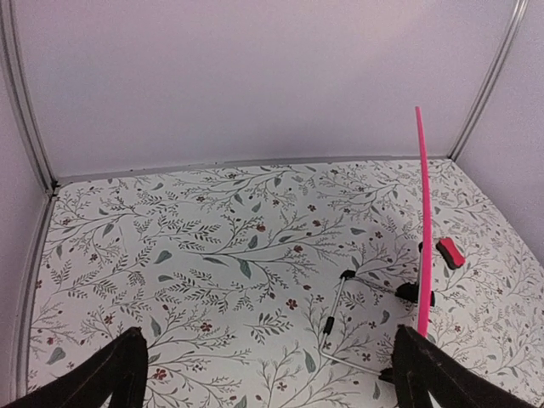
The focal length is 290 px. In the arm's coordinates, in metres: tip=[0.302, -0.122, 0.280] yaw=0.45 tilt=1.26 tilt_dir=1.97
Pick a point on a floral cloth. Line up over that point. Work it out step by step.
Floral cloth: pixel (223, 261)
Spot straight below the gripper: below the image
Error right in the image ≈ -0.027 m
Error up in the image ≈ 0.224 m
Image right, in the arm's axes = (cos(yaw), sin(yaw)) = (cos(0.45), sin(0.45)) = (0.900, 0.435)
Image up, in the arm's axes = (-sin(yaw), cos(yaw)) = (-0.435, 0.900)
Move = error right · image right + error up · image up = -0.027 · (0.900, 0.435) + 0.224 · (-0.435, 0.900) = (-0.122, 0.190) m
Target = tip + move = (0.302, -0.122) + (-0.122, 0.190) = (0.180, 0.068) m
Length of the move = √((-0.122)² + 0.190²) = 0.226 m
Lined up already (within 0.02 m)? 0.226 ≥ 0.02, so no
